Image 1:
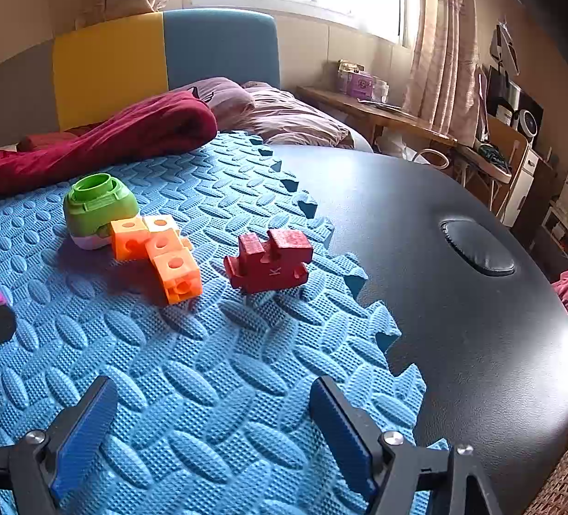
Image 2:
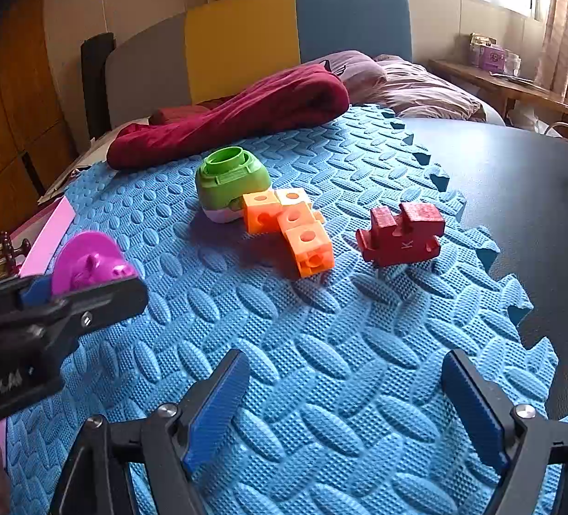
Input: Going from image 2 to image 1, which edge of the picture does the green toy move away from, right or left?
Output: Right
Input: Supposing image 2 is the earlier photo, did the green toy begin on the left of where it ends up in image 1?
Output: No
